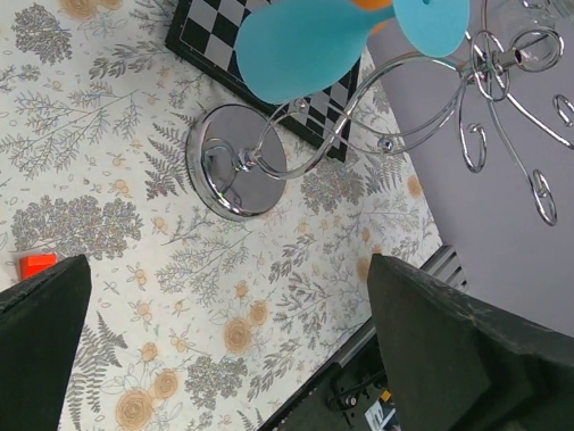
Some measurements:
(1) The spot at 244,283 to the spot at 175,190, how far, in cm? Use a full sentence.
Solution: The distance separating the spot at 244,283 and the spot at 175,190 is roughly 14.3 centimetres.
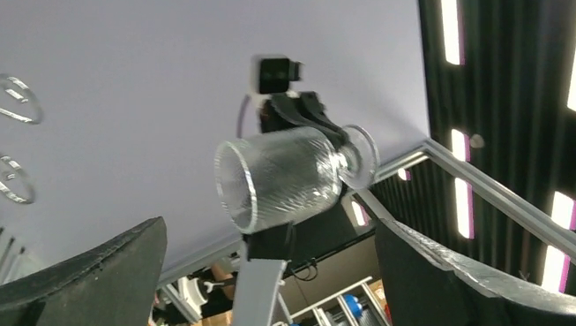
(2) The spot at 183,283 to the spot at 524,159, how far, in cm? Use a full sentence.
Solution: The distance separating the spot at 183,283 and the spot at 524,159 is roughly 209.9 centimetres.
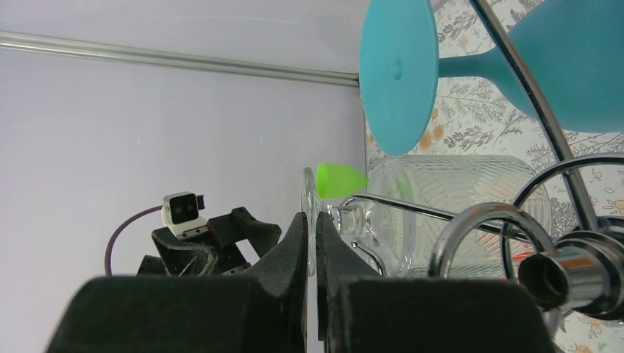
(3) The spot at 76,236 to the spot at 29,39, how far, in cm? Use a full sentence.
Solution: The distance separating the spot at 76,236 and the spot at 29,39 is roughly 45.4 centimetres.
